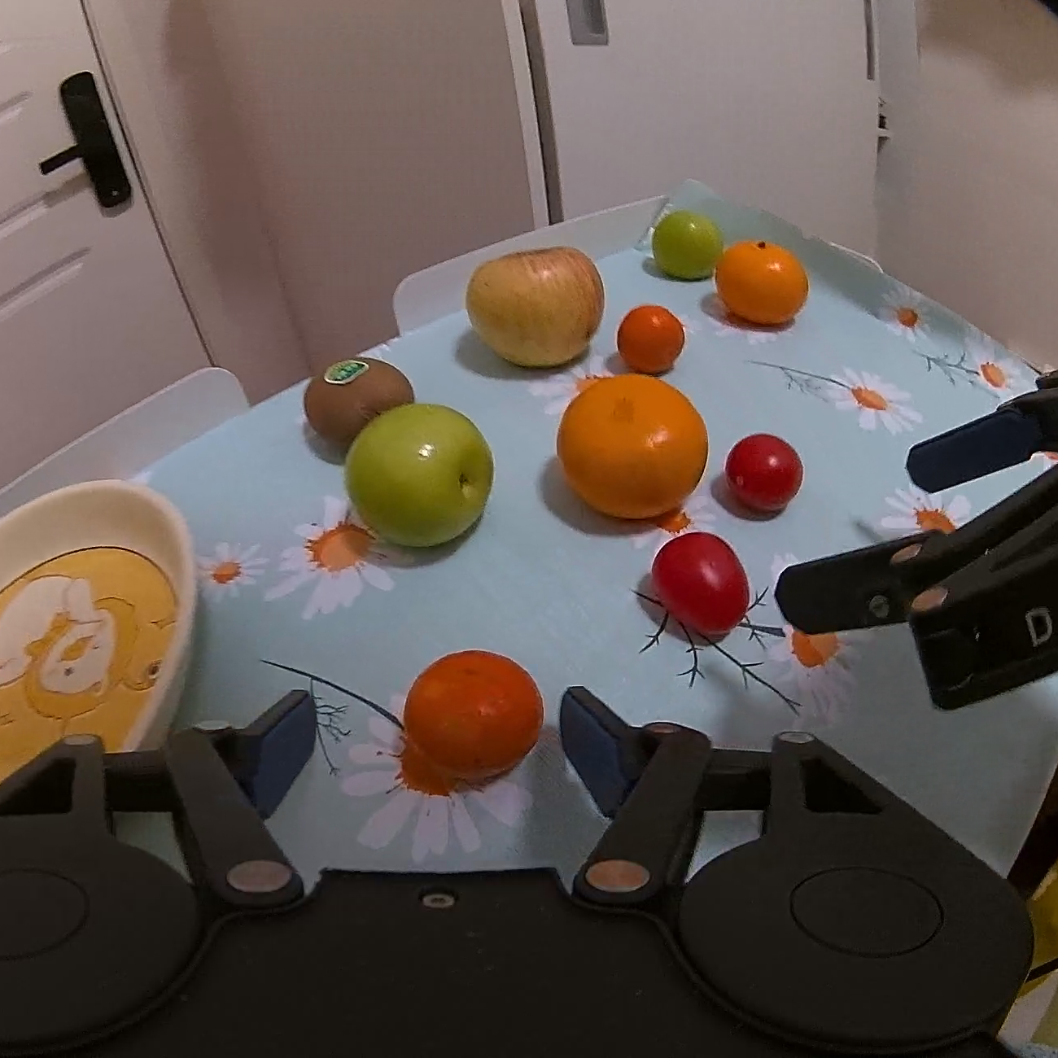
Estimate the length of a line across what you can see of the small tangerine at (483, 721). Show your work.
Actual span ≈ 3.8 cm
Endpoints: (401, 720), (542, 723)
Span in pixels = sqrt((542 - 401)^2 + (723 - 720)^2) = 141 px
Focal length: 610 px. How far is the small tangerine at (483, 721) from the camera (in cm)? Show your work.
Distance = focal length * actual span / span in pixels = 610 * 3.8 / 141 = 16.4 cm
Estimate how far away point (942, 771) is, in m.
0.133
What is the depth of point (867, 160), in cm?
69.9
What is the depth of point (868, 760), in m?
0.144
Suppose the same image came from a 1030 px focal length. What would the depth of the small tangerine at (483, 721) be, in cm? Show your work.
Distance = focal length * actual span / span in pixels = 1030 * 3.8 / 141 = 27.8 cm
